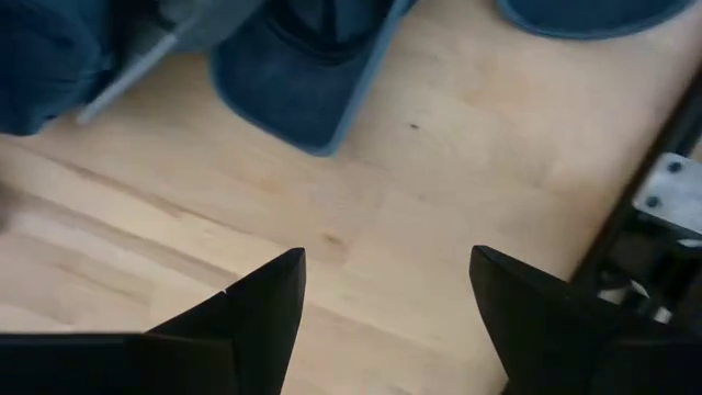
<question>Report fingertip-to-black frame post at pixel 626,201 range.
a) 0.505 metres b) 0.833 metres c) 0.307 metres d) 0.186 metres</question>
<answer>c</answer>
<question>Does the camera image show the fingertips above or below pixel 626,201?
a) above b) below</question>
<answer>b</answer>
